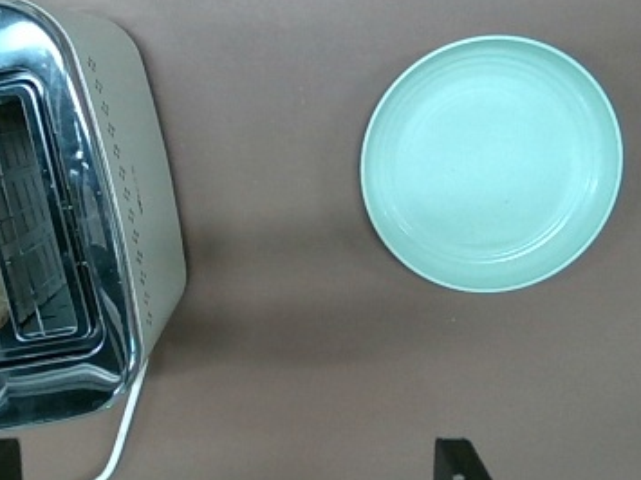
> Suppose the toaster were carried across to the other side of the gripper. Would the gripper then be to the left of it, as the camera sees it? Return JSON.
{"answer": "yes"}
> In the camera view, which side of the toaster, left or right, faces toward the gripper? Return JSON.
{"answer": "right"}
